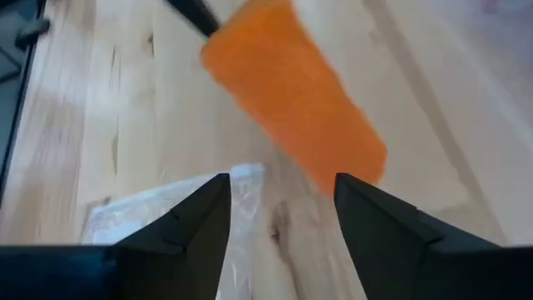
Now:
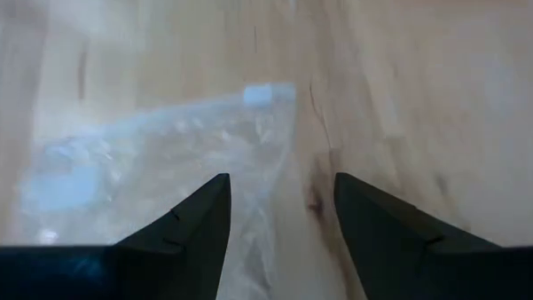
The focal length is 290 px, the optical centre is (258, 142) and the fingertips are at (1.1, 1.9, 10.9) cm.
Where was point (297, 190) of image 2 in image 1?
[264, 226]
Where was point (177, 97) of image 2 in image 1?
[187, 171]
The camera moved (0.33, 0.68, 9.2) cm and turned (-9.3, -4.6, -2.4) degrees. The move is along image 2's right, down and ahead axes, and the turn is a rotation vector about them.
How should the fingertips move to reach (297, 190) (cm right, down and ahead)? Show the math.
Match in image 1: (264, 226)
Lens distortion: small, but the parallax is too slight for a reliable depth
Estimated depth ≈ 12.1 cm
Right of the camera = (x − centre x) × depth ÷ focal length = (297 − 258) × 12.1 ÷ 290 = 1.6 cm
Down from the camera = (y − centre y) × depth ÷ focal length = (190 − 142) × 12.1 ÷ 290 = 2.0 cm
Offset = (right, down, depth) − fingertips = (1.6, 2.0, 12.1) − (1.1, 1.9, 10.9) = (0.5, 0.1, 1.2) cm
Between the fingers? maybe
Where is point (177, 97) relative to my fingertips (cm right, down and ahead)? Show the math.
Match in image 1: (187, 171)
Lens distortion: small
Corrected for the turn = (187, 171) rotated by (9.3, 4.6, 2.4) degrees = (211, 121)
Disparity in x = 211 − 177 = 34 px
Pixels from centre = 211 − 258 = -47 px
Depth = (focal length × move right − pixels from centre × move ahead) ÷ disparity = (290 × 0.33 − (-47) × 9.2) ÷ 34 = (95.7 − (-432.4)) ÷ 34 = 528.1 ÷ 34 = 15.5 cm
Right of the camera = (x − centre x) × depth ÷ focal length = (177 − 258) × 15.5 ÷ 290 = -4.3 cm
Down from the camera = (y − centre y) × depth ÷ focal length = (97 − 142) × 15.5 ÷ 290 = -2.4 cm
Offset = (right, down, depth) − fingertips = (-4.3, -2.4, 15.5) − (1.1, 1.9, 10.9) = (-5.4, -4.3, 4.6) cm
Between the fingers? no
